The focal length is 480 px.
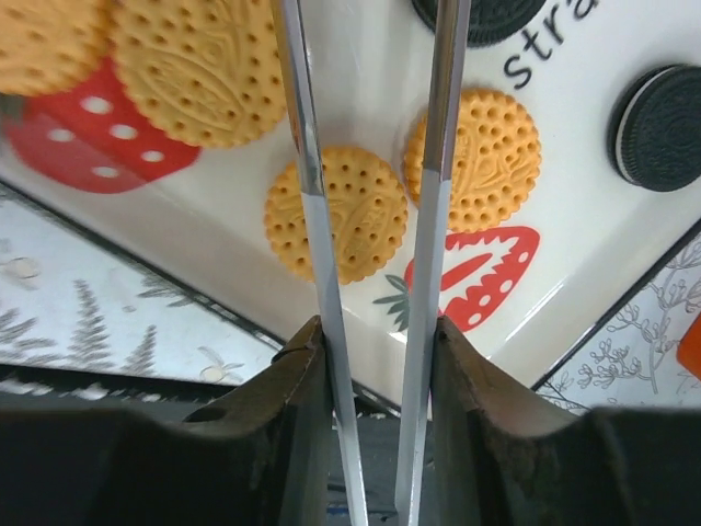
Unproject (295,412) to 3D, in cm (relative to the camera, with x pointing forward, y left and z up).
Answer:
(8.6, 1.0, -2.7)

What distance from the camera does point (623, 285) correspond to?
0.646 ft

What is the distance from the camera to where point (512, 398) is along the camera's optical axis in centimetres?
8.1

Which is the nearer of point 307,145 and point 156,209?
point 307,145

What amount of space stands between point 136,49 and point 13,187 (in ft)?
0.170

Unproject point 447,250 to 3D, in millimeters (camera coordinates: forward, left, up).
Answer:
(181, -38, 5)

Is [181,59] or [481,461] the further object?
[181,59]

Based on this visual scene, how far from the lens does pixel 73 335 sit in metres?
0.174

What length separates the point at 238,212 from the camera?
0.529 ft

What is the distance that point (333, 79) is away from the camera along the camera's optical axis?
0.488 ft

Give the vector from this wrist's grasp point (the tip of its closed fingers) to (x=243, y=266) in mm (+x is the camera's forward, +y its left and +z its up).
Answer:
(20, 48, 19)

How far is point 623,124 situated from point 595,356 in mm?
118

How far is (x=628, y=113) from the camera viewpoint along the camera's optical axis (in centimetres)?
16.3

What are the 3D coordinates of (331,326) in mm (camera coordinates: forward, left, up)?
(126, 5, -17)

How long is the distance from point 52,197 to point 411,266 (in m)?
0.117

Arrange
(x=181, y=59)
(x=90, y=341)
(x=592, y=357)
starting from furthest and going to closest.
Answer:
1. (x=592, y=357)
2. (x=90, y=341)
3. (x=181, y=59)

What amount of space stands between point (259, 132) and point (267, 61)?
20 mm

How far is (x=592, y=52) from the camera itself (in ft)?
0.520

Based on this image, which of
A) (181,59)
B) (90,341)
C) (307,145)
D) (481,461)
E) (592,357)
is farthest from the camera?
(592,357)

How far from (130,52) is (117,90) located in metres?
0.015

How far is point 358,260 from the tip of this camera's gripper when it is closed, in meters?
0.027

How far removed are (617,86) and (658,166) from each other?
3.4 centimetres

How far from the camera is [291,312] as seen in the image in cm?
17.8

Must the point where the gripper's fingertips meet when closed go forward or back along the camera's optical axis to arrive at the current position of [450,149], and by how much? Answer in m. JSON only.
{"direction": "back", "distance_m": 0.040}

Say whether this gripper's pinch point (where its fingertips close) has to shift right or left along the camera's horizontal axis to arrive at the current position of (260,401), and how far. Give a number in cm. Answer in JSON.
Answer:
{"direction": "left", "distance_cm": 2.6}

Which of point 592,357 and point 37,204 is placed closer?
point 37,204

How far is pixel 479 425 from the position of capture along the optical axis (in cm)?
7.3
